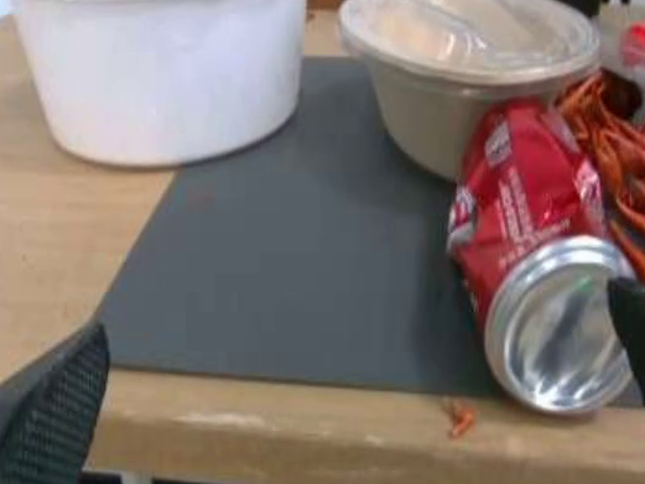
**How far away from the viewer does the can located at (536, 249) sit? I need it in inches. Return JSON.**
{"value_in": 8.1}

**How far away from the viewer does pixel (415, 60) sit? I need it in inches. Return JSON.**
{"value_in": 12.7}

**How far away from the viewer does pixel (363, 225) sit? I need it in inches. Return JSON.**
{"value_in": 13.2}

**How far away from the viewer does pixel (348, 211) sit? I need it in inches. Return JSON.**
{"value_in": 13.7}

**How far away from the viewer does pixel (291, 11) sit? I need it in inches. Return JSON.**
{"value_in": 15.9}

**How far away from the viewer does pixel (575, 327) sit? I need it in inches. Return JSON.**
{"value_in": 8.2}

